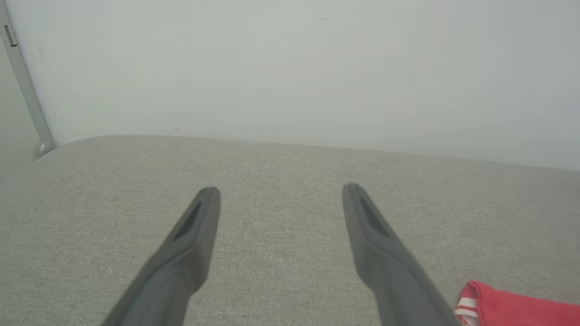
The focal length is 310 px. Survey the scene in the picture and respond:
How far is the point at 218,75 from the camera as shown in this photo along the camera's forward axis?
23.58 inches

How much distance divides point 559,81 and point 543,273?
0.484m

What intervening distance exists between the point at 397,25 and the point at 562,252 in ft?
1.368

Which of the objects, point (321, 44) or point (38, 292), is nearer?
point (38, 292)

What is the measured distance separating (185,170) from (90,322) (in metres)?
0.200

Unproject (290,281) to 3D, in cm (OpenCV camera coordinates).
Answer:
(0.0, 9.3, 24.3)

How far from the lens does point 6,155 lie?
0.583 metres

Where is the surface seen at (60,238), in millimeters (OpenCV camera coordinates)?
(-204, 67, 273)

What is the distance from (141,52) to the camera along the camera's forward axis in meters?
0.586

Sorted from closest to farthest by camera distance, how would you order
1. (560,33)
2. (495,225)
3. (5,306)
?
(5,306)
(495,225)
(560,33)

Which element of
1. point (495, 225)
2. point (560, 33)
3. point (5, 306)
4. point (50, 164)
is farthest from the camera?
point (560, 33)

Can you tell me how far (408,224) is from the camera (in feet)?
1.008

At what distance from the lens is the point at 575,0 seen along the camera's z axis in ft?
1.625

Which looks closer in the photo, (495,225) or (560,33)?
(495,225)

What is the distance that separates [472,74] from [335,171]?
371mm

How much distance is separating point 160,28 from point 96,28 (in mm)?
118

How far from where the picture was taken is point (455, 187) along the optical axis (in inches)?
14.86

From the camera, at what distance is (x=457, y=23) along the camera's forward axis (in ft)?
1.726

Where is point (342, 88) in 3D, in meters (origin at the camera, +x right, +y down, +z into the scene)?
(0.100, -0.142, 0.594)

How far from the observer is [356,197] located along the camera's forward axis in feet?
0.317

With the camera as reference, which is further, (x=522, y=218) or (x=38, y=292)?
(x=522, y=218)

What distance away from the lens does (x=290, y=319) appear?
21.5cm
